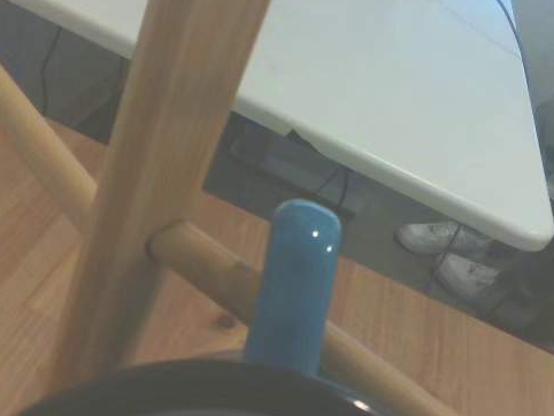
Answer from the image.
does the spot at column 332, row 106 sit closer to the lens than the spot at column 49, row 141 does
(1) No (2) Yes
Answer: (1) No
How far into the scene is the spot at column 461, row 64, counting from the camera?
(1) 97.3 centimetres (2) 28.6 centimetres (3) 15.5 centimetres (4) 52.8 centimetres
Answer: (1) 97.3 centimetres
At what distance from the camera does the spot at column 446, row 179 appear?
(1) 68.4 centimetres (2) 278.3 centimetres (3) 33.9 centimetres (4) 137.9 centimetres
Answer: (1) 68.4 centimetres
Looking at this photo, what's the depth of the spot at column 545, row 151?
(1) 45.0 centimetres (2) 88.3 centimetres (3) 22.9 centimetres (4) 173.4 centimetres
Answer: (4) 173.4 centimetres
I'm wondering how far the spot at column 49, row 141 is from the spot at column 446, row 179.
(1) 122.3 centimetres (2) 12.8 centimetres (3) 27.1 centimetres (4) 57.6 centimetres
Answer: (4) 57.6 centimetres
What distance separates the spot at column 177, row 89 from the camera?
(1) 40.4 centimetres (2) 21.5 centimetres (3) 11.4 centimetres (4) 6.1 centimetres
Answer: (3) 11.4 centimetres
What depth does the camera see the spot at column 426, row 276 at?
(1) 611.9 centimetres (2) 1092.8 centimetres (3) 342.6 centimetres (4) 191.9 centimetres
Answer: (4) 191.9 centimetres
